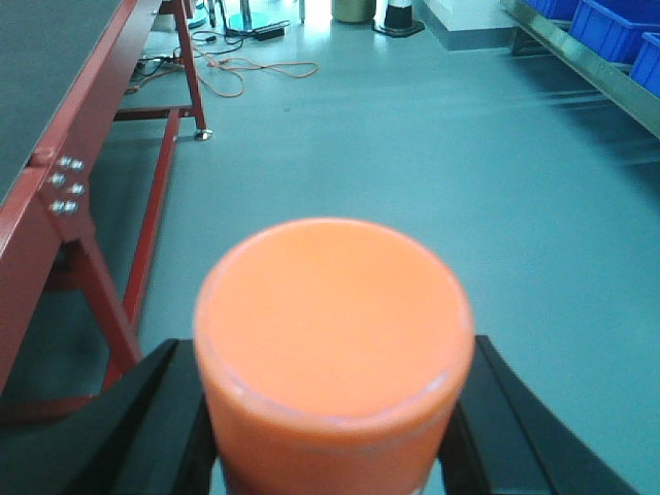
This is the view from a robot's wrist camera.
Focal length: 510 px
the orange cylinder at pixel (336, 331) z distance from camera: 0.3 feet
depth reading for the spot at pixel (204, 58): 8.9 feet
extra camera distance the spot at pixel (449, 92) compared to the spot at pixel (442, 294): 7.6 feet
depth order the spot at pixel (565, 328) vs the spot at pixel (470, 383) - farther: the spot at pixel (565, 328)
Euclidean distance the orange cylinder at pixel (336, 331) to the spot at pixel (470, 383): 0.1 feet
the spot at pixel (621, 28) camera range: 5.9 feet
est. distance the spot at pixel (291, 122) to the spot at pixel (621, 28): 4.2 feet
